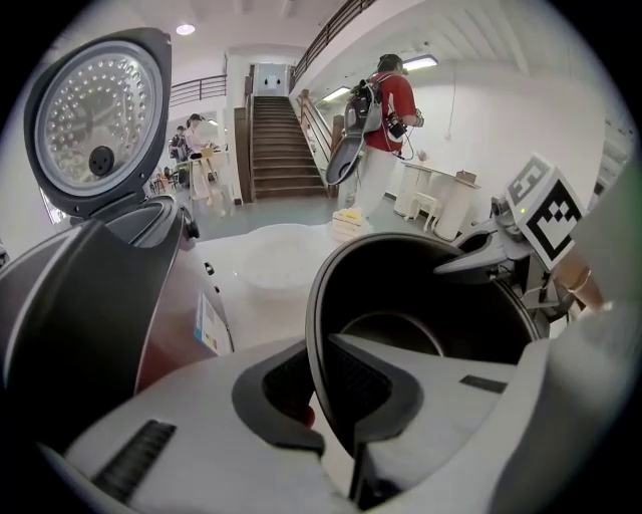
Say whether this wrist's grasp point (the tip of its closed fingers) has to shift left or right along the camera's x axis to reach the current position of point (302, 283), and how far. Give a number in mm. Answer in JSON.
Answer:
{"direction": "left", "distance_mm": 45}

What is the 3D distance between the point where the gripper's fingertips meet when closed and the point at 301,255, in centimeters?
26.3

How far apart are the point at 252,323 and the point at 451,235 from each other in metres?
2.143

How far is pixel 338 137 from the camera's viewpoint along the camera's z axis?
6.106 feet

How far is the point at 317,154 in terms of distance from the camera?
2.608 m

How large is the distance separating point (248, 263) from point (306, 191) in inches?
93.47

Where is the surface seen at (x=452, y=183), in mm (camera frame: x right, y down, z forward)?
(1505, -847, 1292)

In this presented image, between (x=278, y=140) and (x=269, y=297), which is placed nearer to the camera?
(x=269, y=297)

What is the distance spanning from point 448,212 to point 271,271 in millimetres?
2018

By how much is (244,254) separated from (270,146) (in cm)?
318.6

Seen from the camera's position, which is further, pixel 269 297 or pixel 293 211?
pixel 293 211

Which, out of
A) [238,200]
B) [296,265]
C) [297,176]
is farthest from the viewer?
[297,176]

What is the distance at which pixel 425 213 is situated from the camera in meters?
2.057

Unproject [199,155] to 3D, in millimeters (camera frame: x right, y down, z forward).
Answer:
(-1282, -1073, 1136)

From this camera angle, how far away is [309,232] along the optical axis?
443 mm

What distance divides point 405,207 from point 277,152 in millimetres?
2505

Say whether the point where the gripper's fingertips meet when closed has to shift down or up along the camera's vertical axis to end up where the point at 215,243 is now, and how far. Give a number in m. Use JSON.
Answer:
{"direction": "up", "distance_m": 0.092}

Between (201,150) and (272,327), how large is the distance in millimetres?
1939

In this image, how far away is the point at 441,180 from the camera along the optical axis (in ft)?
5.016

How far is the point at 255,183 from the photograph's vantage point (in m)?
2.175

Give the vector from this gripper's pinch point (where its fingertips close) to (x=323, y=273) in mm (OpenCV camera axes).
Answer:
(-6, -40, 10)

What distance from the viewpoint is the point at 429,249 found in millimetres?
161

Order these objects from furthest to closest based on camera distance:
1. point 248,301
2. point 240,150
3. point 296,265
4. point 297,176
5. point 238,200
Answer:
1. point 297,176
2. point 238,200
3. point 240,150
4. point 296,265
5. point 248,301

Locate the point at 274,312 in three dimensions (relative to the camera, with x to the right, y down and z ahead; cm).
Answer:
(-7.9, 9.4, 23.8)

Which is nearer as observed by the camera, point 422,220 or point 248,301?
point 248,301

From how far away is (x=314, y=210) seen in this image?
203.3cm

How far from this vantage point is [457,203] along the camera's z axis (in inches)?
50.61
